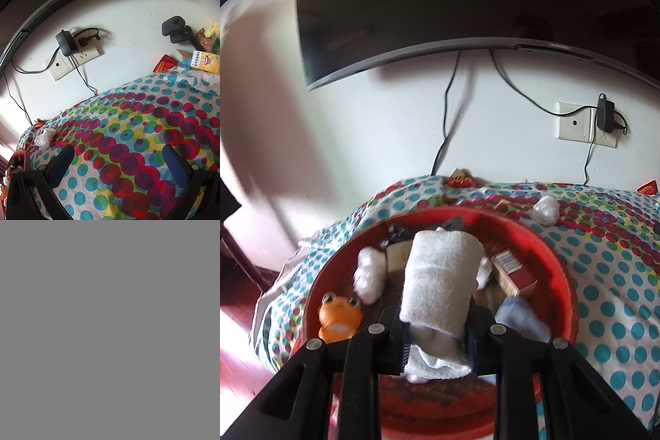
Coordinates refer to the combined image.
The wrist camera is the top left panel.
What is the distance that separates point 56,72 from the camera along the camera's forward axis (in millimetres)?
289

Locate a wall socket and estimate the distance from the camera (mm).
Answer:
(74, 57), 266 mm

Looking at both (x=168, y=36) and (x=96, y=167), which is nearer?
(x=96, y=167)

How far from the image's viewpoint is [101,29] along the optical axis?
0.226m

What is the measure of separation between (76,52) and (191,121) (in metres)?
0.306

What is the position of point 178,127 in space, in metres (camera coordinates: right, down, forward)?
(0.105, 0.026, 0.133)

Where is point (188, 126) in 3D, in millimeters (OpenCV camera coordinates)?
(119, 23, 125)

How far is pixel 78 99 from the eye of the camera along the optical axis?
0.360 metres

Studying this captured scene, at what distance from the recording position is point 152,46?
0.252 m

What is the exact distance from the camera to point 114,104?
25.9cm

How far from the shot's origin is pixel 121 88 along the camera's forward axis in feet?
1.007

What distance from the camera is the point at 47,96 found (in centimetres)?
34.3

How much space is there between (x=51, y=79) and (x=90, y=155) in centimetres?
28.1

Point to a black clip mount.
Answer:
(176, 29)

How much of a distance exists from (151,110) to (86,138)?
0.145 metres

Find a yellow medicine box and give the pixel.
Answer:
[206,62]

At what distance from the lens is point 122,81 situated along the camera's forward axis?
1.064 feet

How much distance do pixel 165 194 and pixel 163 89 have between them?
0.214 metres

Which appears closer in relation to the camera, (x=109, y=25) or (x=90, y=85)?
(x=109, y=25)

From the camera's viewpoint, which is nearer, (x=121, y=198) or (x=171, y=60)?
(x=121, y=198)
